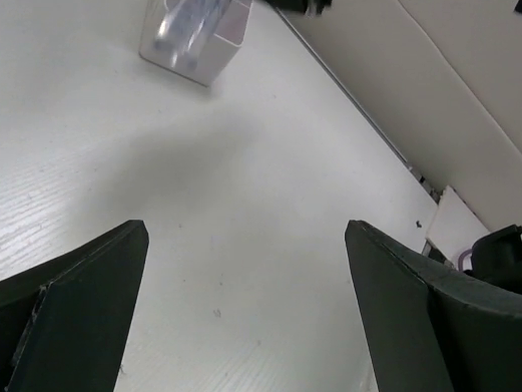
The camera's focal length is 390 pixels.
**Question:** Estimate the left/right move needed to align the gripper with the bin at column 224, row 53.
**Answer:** 3.3 centimetres to the left.

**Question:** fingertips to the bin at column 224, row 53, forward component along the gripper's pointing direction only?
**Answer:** About 31.0 centimetres.

